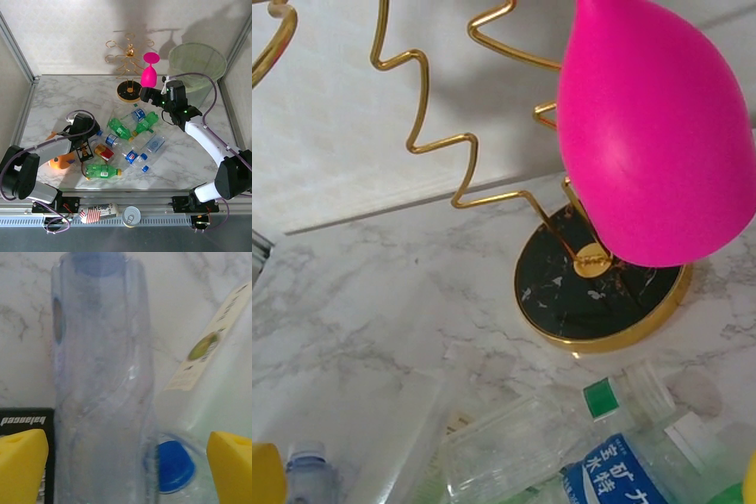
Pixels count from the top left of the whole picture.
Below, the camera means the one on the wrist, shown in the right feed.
(1) How far is the blue label seen at 620,483 in front of your fingers, counting only the gripper's forward direction? In centimeters, please.
Solution: Roughly 11.9cm ahead of the tips.
(2) Lateral offset, tool tip to the blue label seen at 620,483? In centimeters, please.
Solution: 5.8cm to the right.
